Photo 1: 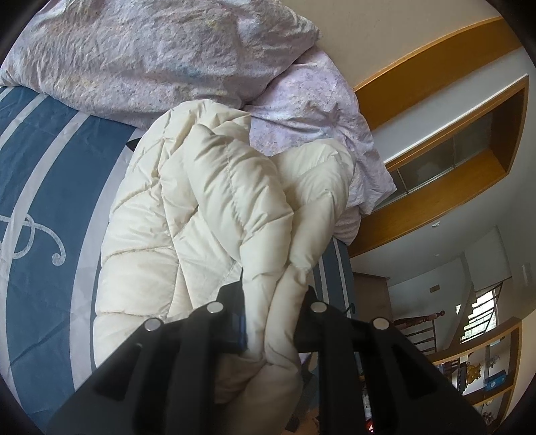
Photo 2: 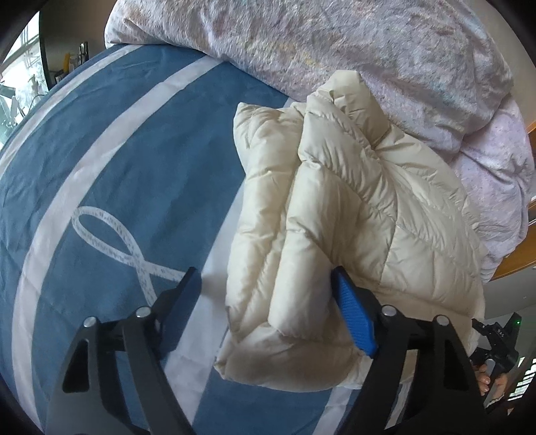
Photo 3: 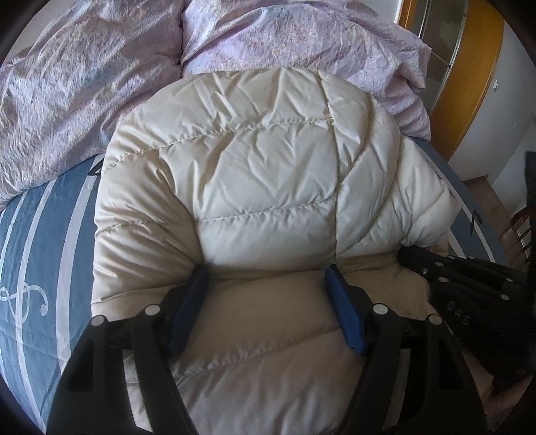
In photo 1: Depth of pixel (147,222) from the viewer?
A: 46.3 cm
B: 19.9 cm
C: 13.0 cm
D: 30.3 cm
C
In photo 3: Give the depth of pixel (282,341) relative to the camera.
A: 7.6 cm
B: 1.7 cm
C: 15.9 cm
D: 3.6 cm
A
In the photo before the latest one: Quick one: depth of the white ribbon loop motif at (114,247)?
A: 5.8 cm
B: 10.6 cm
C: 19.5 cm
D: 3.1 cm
B
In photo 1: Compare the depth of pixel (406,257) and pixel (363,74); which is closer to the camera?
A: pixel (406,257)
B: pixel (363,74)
B
